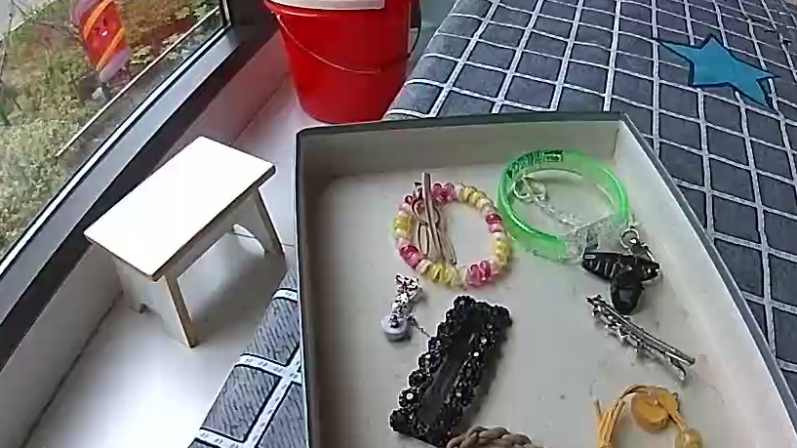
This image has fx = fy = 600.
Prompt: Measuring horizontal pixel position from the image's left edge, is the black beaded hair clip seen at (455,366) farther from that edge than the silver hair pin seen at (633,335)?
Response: no

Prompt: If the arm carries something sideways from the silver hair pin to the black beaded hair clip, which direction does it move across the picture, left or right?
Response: left

